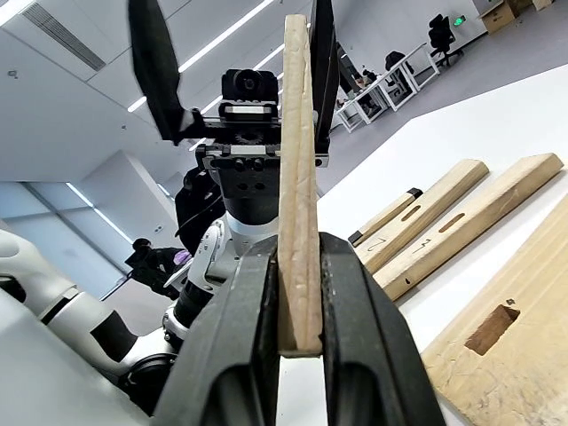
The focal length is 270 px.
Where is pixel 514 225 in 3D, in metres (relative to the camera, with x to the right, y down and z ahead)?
(0.202, -0.001, 0.247)

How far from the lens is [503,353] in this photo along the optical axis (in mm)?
146

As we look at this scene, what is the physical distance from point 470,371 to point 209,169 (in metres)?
0.194

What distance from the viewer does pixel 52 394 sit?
0.220 m

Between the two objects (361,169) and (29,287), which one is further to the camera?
(361,169)

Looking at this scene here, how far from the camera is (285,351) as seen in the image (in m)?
0.068

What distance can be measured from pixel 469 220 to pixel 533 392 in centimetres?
17.2

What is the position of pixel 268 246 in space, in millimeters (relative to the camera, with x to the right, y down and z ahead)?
(-8, 6, 82)

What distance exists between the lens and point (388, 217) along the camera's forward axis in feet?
1.369

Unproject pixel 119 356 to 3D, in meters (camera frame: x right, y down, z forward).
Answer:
(-0.198, 0.147, 0.304)

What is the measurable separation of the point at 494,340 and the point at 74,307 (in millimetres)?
383

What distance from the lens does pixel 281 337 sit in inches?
2.72

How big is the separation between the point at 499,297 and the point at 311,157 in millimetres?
166

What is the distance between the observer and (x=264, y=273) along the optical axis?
0.069m

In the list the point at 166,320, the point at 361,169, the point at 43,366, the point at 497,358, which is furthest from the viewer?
the point at 361,169

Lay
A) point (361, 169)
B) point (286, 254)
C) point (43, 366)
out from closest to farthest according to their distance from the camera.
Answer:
1. point (286, 254)
2. point (43, 366)
3. point (361, 169)

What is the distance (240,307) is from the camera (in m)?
0.061

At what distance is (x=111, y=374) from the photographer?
29.8 centimetres

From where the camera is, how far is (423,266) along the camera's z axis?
266 millimetres

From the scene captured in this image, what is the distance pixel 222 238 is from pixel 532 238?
250 millimetres

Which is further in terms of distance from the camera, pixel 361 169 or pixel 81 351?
pixel 361 169

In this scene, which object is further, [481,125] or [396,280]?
[481,125]

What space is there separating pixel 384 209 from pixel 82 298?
0.424m
